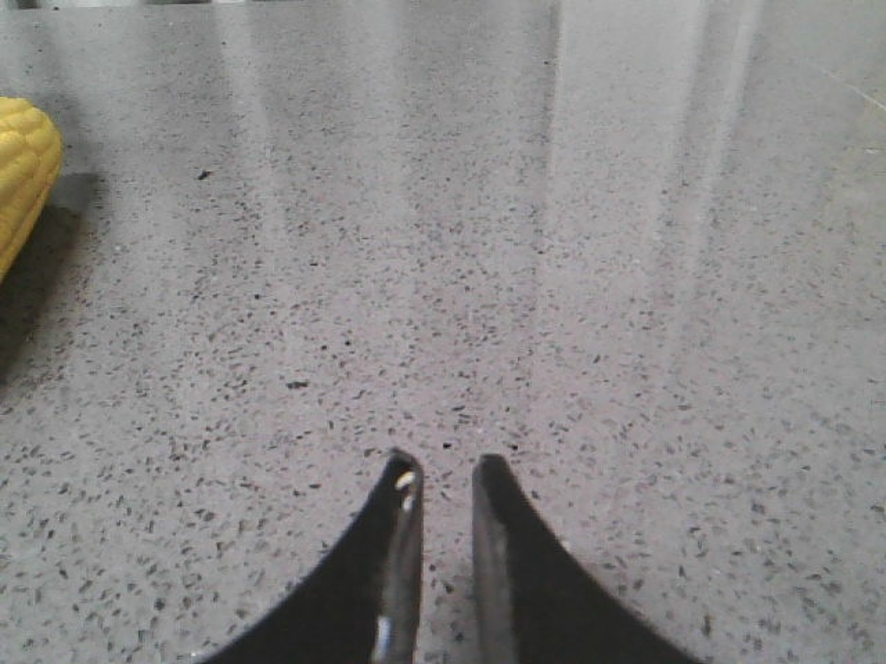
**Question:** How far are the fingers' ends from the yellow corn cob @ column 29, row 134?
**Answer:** roughly 234 mm

